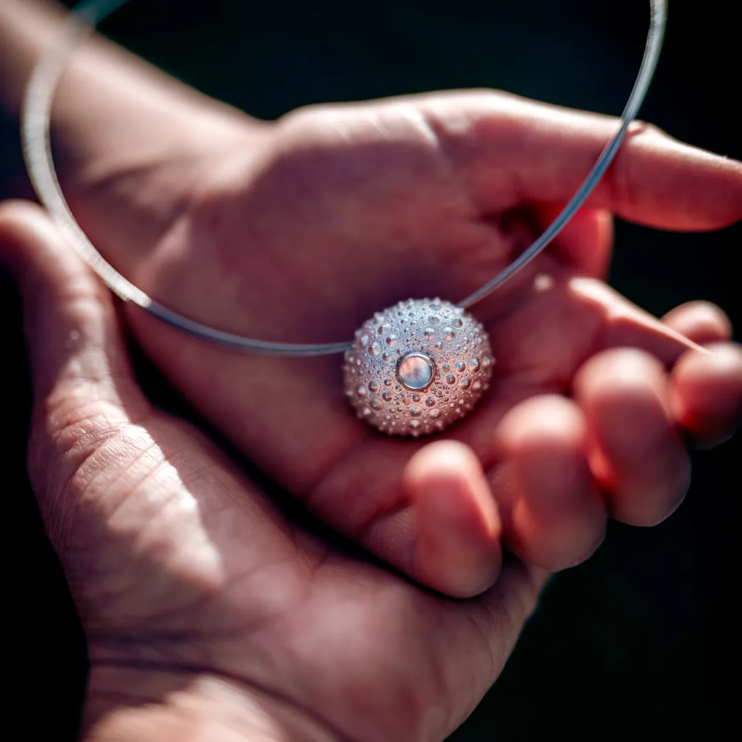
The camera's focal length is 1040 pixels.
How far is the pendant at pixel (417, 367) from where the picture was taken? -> Approx. 0.142 m.
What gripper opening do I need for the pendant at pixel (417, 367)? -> Approx. 0.021 m.
